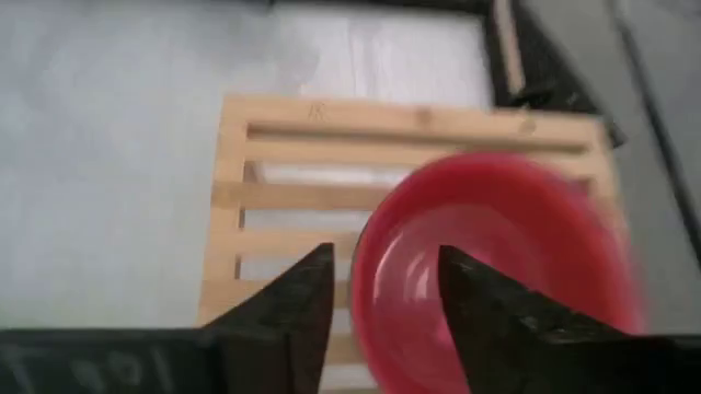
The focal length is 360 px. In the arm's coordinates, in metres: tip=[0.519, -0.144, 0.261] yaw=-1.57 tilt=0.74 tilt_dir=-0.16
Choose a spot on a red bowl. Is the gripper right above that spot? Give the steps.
Red bowl: pixel (483, 203)
Going straight down, the gripper lands at: (326, 311)
Error right in the picture ≈ 0.060 m
Error up in the picture ≈ 0.039 m
Picture right, in the arm's axes = (cos(yaw), sin(yaw)) = (cos(-1.57), sin(-1.57)) = (0.001, -1.000)
Picture up, in the arm's axes = (-sin(yaw), cos(yaw)) = (1.000, 0.001)
Move = error right · picture right + error up · picture up = 0.060 · (0.001, -1.000) + 0.039 · (1.000, 0.001) = (0.039, -0.060) m
New position = tip + move = (0.519, -0.144) + (0.039, -0.060) = (0.558, -0.204) m
Distance to move = √(0.039² + (-0.060)²) = 0.072 m
Lined up (within 0.02 m)? 0.072 ≥ 0.02, so no
